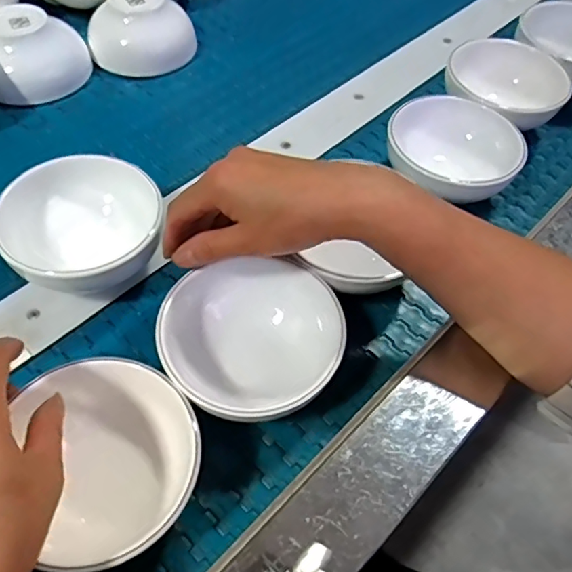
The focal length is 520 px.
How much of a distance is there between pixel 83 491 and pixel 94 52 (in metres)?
0.448

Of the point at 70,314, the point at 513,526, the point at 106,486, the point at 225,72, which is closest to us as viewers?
the point at 106,486

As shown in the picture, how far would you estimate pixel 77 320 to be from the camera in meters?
0.383

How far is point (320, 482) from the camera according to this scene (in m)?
0.285

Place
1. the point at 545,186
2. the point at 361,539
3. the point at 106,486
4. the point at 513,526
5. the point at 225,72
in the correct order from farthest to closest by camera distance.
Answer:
1. the point at 513,526
2. the point at 225,72
3. the point at 545,186
4. the point at 106,486
5. the point at 361,539

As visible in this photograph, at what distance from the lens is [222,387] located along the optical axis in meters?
0.341

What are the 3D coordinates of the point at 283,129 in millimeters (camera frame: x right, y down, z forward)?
(-3, -150, 517)

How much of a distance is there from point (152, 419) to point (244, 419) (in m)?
0.060

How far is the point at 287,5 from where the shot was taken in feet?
2.136

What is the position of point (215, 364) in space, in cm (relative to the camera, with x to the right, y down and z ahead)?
(-4.7, 5.3, 34.9)

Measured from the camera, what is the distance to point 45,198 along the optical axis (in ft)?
1.297

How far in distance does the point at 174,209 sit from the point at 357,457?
0.611 feet

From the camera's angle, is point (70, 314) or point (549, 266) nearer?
point (549, 266)

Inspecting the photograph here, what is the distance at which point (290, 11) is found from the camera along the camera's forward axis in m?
0.647

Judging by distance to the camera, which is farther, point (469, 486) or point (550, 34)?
point (469, 486)

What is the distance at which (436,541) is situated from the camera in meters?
1.072

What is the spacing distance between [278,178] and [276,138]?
0.227 meters

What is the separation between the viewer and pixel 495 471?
1168 mm

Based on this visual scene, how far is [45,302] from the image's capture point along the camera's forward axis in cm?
38.5

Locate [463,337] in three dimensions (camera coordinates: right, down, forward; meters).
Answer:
(0.114, 0.034, 0.336)

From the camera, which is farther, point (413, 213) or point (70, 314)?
point (70, 314)

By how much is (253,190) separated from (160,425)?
0.151m

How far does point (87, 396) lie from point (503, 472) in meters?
1.100
